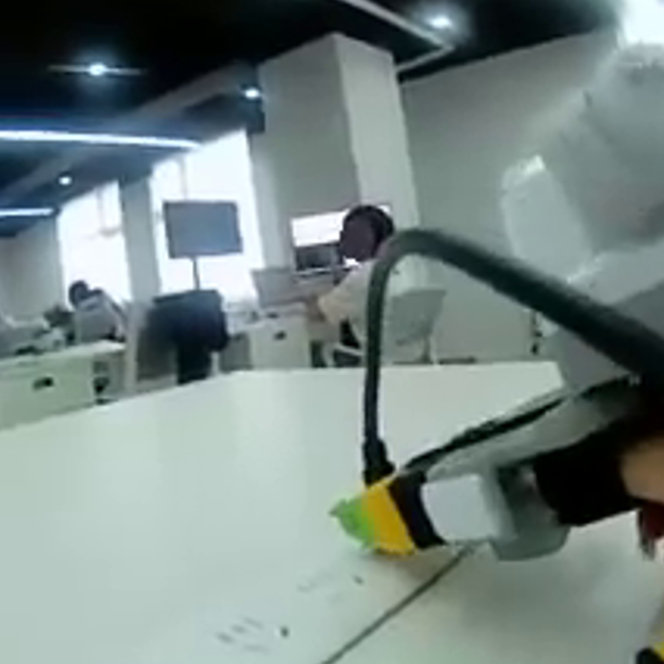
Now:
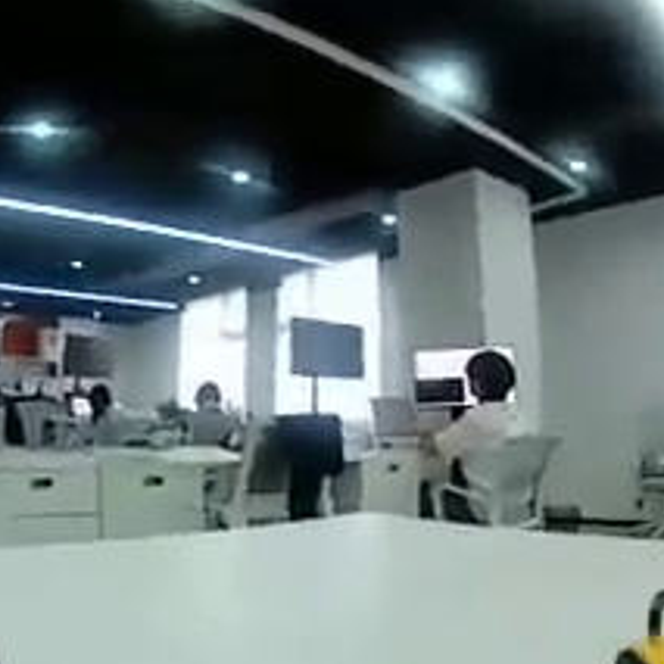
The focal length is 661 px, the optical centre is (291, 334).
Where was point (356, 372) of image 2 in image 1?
[235, 248]
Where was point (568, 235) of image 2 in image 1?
[438, 92]
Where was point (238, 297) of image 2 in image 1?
[111, 192]
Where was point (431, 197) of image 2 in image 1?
[293, 66]
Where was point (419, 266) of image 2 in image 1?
[288, 136]
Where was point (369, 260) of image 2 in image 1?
[237, 137]
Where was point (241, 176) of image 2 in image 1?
[99, 69]
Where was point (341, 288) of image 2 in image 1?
[212, 168]
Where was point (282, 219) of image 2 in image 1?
[146, 107]
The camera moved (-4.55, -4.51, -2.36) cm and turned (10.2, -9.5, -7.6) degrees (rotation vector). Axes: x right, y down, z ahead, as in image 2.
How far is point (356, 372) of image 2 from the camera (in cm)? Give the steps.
In image 1: (235, 248)
Lens distortion: small
With the camera's turn undone = (235, 248) rotated by (-10.2, 9.5, 7.6) degrees = (349, 367)
Disparity in x = 349 - 356 = -7 px, too small to triangulate
Depth by eye ≈ 451.0 cm
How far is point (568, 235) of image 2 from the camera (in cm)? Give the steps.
In image 1: (438, 92)
Lens distortion: too large to triangulate
Depth by eye ≈ 558.6 cm
